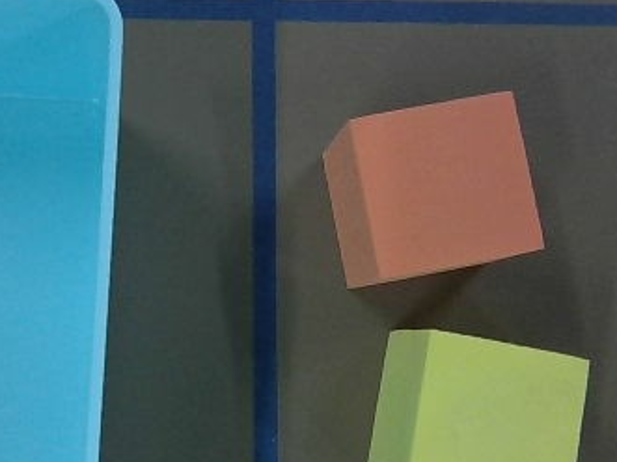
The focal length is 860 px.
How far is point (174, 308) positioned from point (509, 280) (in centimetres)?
14.6

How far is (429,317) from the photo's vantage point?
38.1cm

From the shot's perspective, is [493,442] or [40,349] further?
[40,349]

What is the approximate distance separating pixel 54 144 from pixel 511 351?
0.660ft

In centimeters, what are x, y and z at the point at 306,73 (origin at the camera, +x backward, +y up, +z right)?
(-38.5, 6.8, -0.1)

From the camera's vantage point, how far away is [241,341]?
1.200ft

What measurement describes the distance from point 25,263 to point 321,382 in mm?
135

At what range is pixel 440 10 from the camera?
39.8 cm

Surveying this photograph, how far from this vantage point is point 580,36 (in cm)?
40.7

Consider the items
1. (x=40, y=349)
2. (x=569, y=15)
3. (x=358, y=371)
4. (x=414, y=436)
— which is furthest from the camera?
(x=569, y=15)

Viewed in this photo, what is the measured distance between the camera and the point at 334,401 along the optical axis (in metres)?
0.370

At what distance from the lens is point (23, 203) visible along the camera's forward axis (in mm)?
355

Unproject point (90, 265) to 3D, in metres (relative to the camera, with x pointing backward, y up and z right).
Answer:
(-0.357, -0.014, -0.092)

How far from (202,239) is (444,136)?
0.109m

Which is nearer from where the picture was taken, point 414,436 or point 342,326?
point 414,436

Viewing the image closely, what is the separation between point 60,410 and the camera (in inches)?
13.66

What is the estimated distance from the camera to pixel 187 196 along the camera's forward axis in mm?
369

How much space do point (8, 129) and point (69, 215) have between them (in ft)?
0.148

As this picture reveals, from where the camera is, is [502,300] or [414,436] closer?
[414,436]

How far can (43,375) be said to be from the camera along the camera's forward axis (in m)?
0.348

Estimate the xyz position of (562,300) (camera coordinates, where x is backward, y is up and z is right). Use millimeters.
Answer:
(-391, -31, 109)

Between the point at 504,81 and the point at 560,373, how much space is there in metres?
0.138

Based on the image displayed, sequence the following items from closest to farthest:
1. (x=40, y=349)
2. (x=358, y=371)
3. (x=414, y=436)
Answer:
(x=414, y=436), (x=40, y=349), (x=358, y=371)
